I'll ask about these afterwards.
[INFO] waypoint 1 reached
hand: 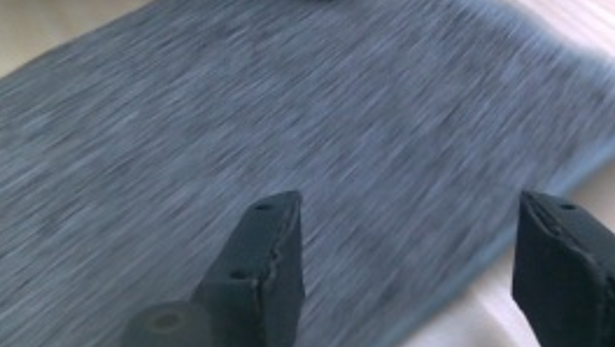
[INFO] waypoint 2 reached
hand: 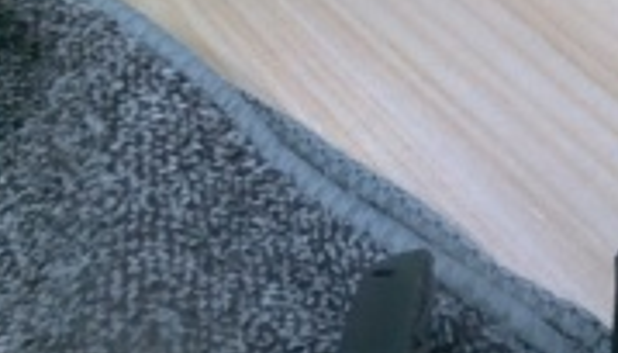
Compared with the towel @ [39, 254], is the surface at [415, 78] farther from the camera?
yes
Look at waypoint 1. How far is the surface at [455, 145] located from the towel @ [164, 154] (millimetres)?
92 mm
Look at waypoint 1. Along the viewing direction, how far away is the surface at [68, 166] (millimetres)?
171 mm
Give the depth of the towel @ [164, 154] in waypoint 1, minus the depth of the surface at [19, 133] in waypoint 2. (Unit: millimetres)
24 mm
